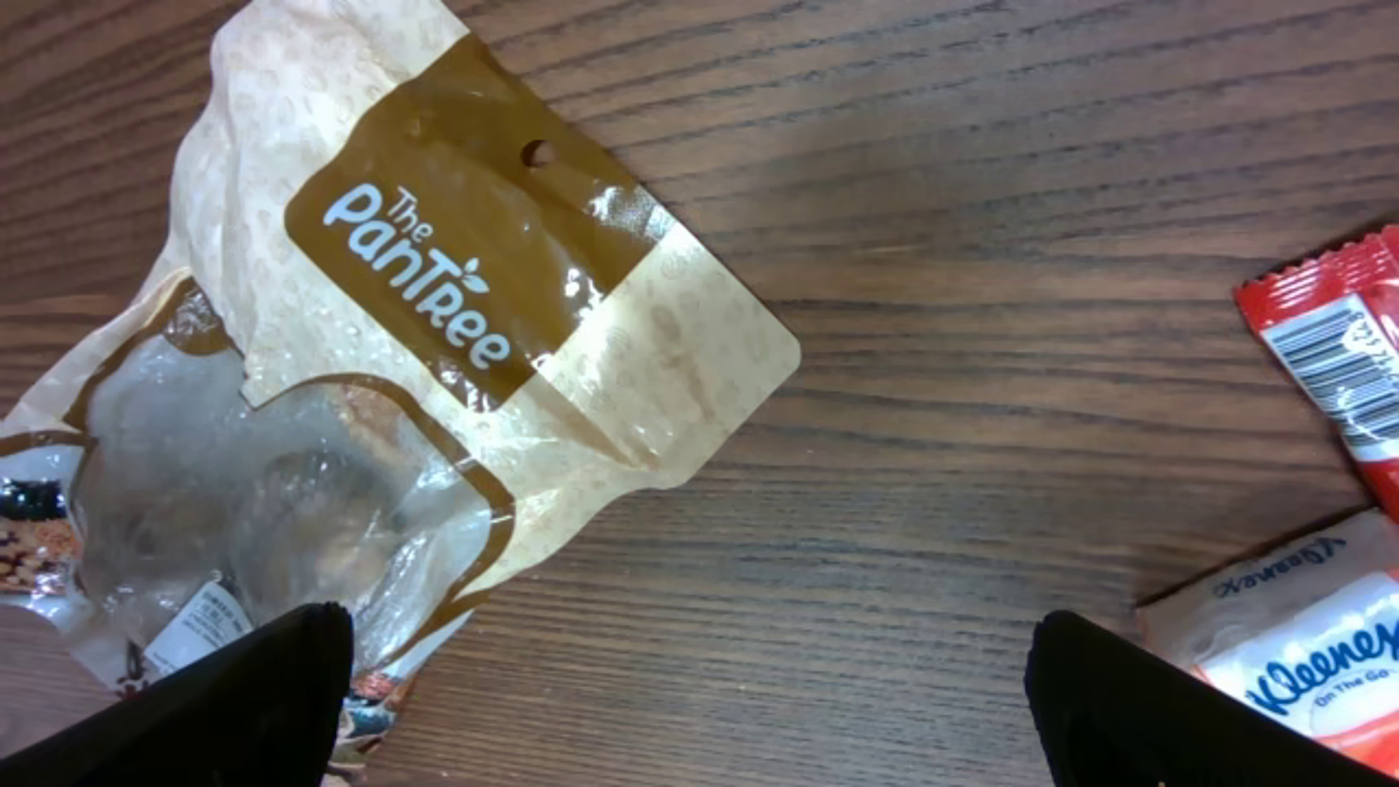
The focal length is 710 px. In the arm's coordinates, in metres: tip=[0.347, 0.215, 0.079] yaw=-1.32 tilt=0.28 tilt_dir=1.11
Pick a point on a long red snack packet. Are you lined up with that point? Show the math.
Long red snack packet: pixel (1319, 307)
Where the gripper would land: (769, 446)
Offset right in the picture ~ 0.109 m
Offset up in the picture ~ 0.038 m
Picture right, in the arm's axes = (cos(yaw), sin(yaw)) = (cos(-1.32), sin(-1.32)) = (0.248, -0.969)
Picture up, in the arm's axes = (-sin(yaw), cos(yaw)) = (0.969, 0.248)
Move = offset right * picture right + offset up * picture up = 0.109 * (0.248, -0.969) + 0.038 * (0.969, 0.248) = (0.064, -0.096) m
New position = tip + move = (0.347, 0.215) + (0.064, -0.096) = (0.411, 0.119) m
Length of the move = sqrt(0.064**2 + (-0.096)**2) = 0.115 m
Lined up (within 0.02 m)? 0.115 >= 0.02, so no
